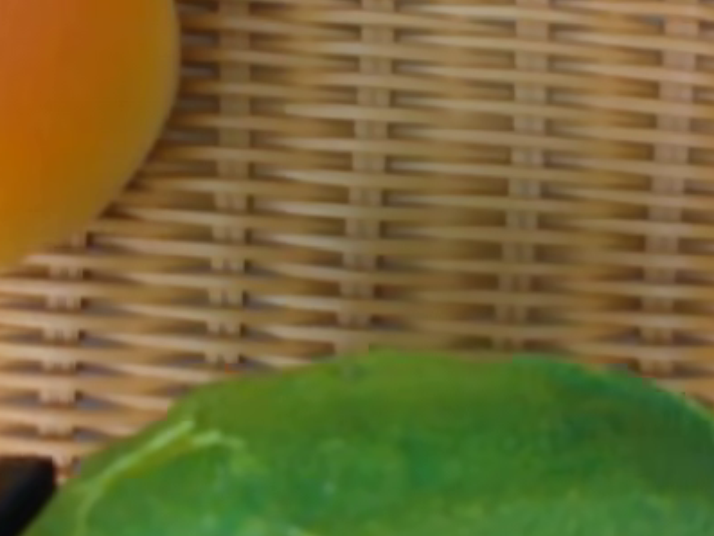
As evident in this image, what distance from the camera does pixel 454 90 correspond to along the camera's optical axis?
0.594 feet

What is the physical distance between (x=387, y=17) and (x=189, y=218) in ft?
0.155

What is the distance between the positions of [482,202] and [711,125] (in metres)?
0.041

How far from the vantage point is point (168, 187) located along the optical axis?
182 millimetres

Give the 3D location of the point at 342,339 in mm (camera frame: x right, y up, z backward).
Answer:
(-2, -12, -185)

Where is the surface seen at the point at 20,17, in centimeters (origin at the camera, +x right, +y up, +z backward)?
(-4.3, 3.2, -14.2)

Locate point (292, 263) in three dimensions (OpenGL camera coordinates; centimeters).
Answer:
(-1.1, 0.1, -18.4)

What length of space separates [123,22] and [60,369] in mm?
64

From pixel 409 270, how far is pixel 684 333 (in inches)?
1.92

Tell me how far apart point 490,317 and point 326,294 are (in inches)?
1.12

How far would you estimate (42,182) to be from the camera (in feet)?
0.502

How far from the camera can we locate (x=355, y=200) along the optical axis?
18.3 cm

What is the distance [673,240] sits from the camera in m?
0.184

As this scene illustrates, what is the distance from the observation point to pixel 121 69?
15.4cm

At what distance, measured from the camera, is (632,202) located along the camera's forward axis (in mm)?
183

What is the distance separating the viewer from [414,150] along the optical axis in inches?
7.17

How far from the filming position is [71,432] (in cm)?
18.7

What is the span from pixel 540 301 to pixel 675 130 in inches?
1.46
